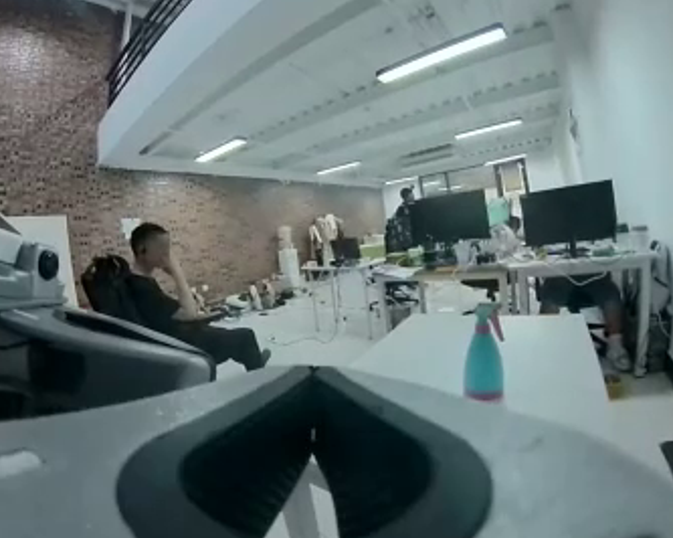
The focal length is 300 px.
At what distance from the camera does point (77, 160) appear? In m, please. Number only.
Answer: 3.25
What's the depth of point (322, 112) in this frame? In m, please. Number only.
Answer: 3.87
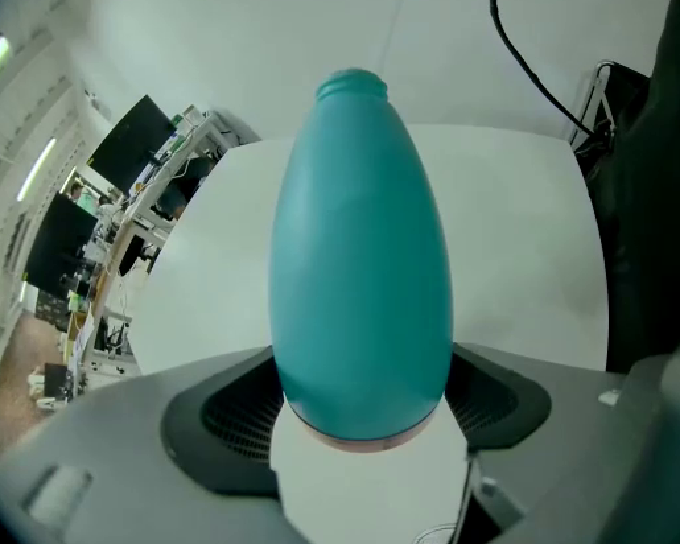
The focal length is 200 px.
At what distance from the camera does point (498, 343) appear? In m, please. Number only.
Answer: 0.14
What's the depth of point (412, 184) in this frame? In m, please. Number only.
Answer: 0.05
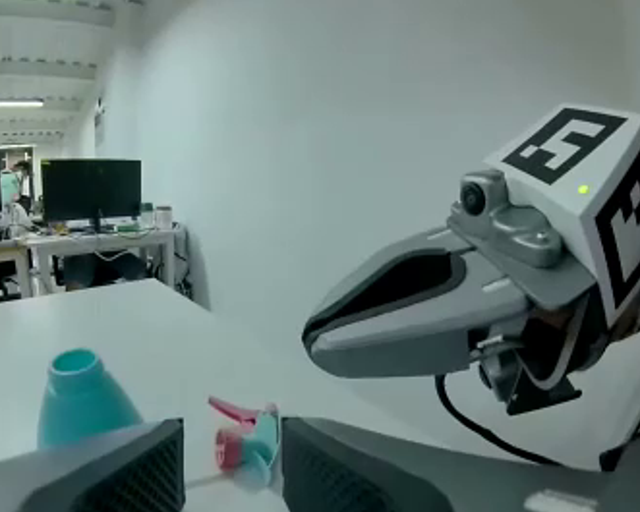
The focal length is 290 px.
At what distance from the camera does point (105, 118) appear? In m, please. Number only.
Answer: 2.23
What's the depth of point (190, 163) in this frame? In m, please. Number only.
Answer: 1.67
